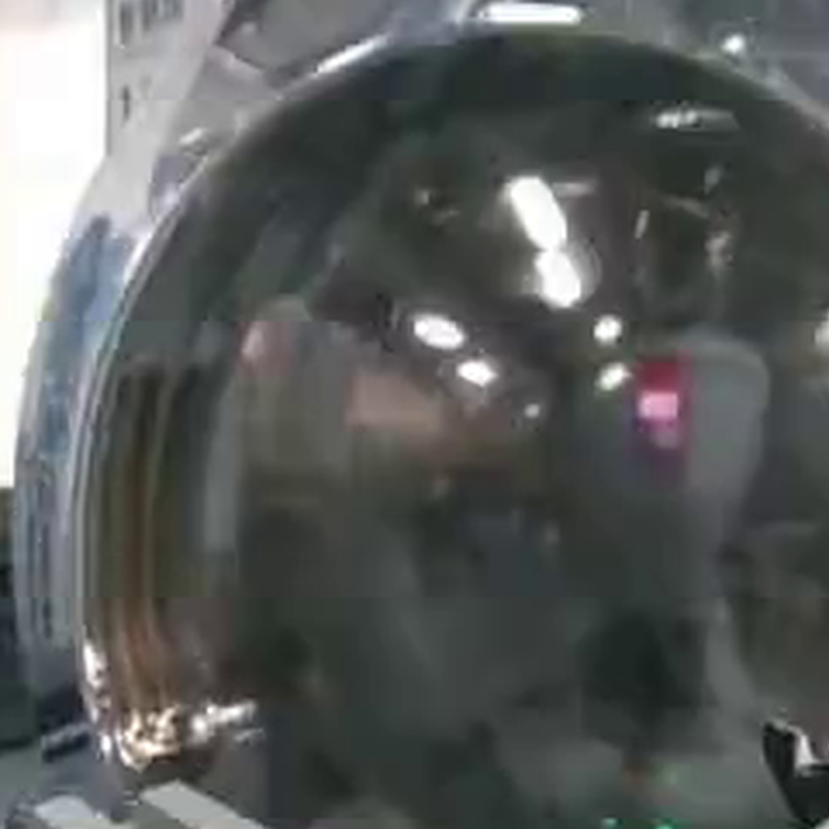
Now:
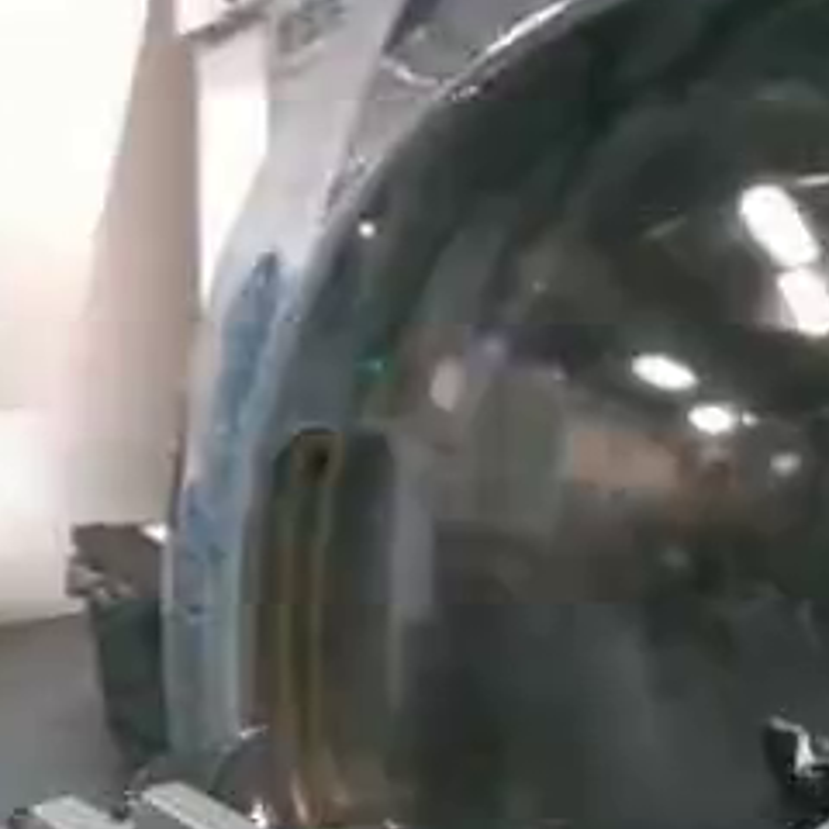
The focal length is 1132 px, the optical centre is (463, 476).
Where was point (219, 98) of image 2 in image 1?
[6, 36]
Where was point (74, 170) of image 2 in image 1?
out of view
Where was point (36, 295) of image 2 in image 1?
out of view
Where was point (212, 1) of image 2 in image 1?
out of view
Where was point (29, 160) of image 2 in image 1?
out of view
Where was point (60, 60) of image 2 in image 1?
out of view
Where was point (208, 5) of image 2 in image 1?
out of view
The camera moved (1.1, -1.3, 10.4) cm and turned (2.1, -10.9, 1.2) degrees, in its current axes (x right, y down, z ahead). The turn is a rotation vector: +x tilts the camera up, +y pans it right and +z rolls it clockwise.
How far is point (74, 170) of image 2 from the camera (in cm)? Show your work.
Same point in image 1: out of view, so can't triangulate
Depth by eye ≈ 158.5 cm
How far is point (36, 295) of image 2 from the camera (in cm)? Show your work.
Same point in image 1: out of view, so can't triangulate
Depth by eye ≈ 160.8 cm
